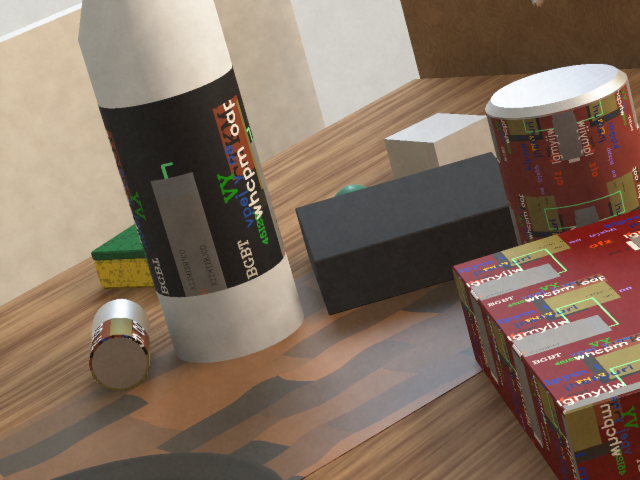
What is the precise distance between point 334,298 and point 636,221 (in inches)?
8.08

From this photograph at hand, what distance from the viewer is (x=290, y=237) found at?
3.898ft

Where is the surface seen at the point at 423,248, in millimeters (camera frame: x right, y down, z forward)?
(58, 5, 1023)

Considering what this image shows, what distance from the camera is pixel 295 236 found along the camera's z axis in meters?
1.187

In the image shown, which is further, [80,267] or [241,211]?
[80,267]

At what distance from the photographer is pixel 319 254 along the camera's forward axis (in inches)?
40.44

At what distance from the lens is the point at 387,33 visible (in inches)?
160.56

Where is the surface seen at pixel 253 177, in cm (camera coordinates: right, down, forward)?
(-3.6, -3.4, 99.4)

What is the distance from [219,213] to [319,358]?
9.4cm

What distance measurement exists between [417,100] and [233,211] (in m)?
0.479

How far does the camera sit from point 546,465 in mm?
785

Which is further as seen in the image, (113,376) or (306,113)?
(306,113)

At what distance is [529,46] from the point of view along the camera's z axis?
143.9 cm

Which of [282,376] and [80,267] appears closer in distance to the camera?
[282,376]

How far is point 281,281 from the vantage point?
39.82 inches

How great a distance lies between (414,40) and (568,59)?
0.153m

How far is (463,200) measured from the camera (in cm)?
105.1
